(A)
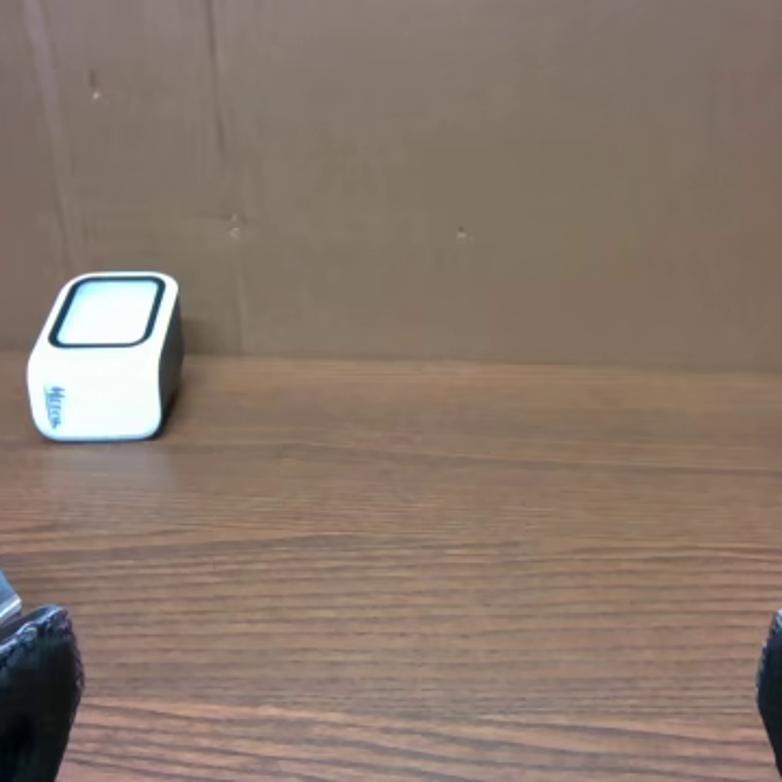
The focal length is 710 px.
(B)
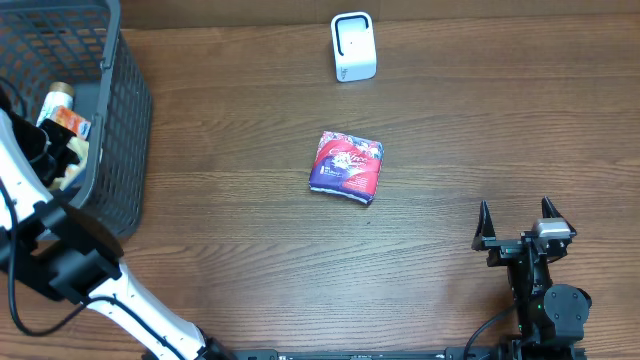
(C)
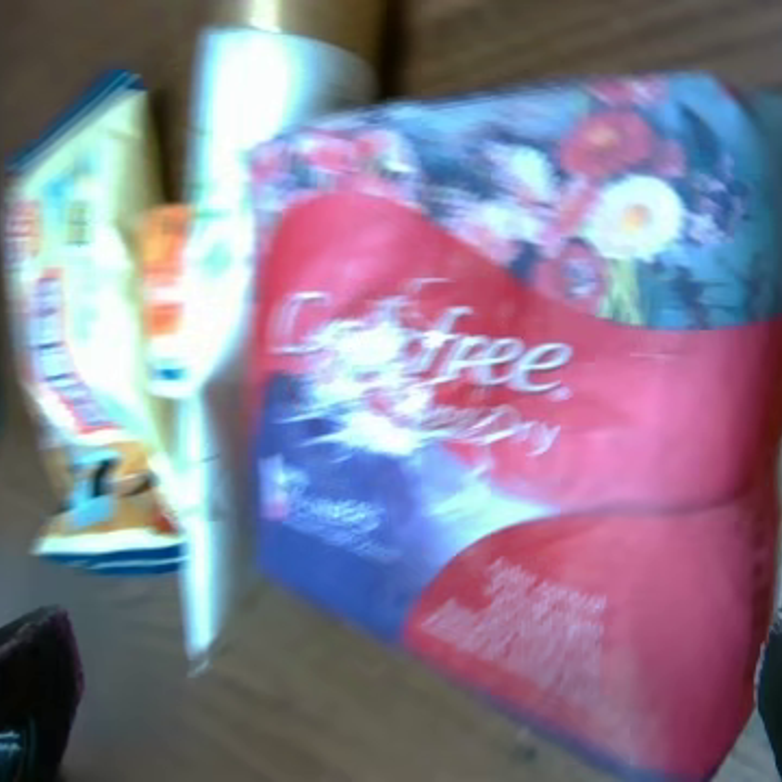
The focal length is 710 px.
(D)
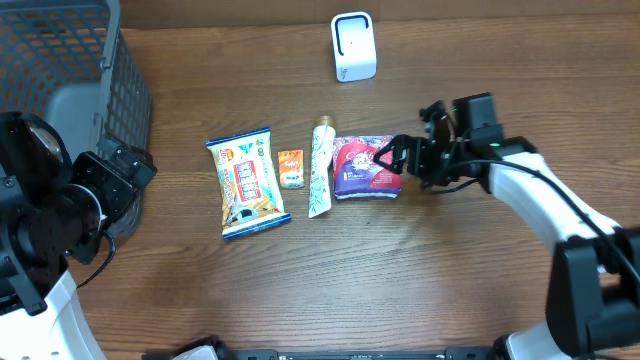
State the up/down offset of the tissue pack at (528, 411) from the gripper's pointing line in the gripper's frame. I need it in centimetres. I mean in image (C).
Up 1.6cm
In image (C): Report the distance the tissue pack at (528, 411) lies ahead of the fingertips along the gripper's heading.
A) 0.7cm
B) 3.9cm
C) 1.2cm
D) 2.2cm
B
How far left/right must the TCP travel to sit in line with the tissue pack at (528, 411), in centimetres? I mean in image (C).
Right 2.0cm
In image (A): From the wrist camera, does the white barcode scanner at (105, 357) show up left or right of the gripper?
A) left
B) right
A
